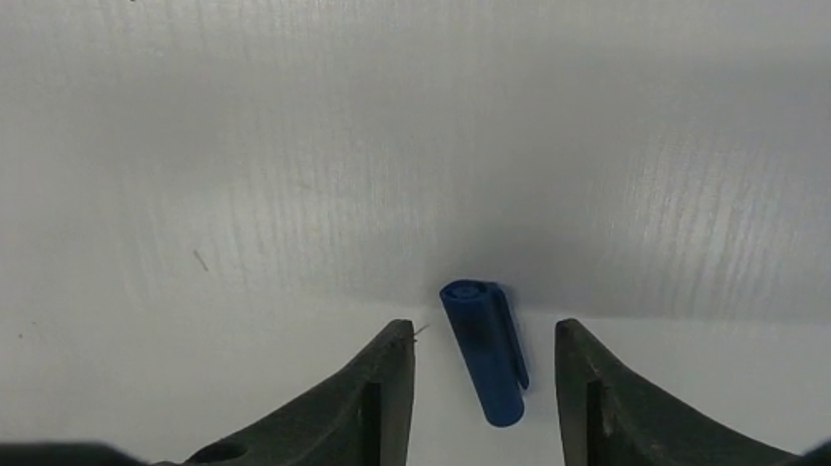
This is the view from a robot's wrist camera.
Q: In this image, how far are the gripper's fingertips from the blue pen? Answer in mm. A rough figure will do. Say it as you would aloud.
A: Seven millimetres
